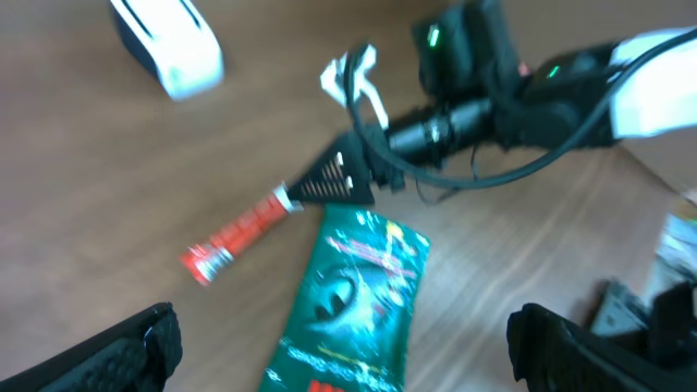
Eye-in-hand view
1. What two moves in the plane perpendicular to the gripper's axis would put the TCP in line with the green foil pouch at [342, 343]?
0.6 centimeters left and 21.4 centimeters down
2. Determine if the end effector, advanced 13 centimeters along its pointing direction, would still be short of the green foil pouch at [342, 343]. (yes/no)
yes
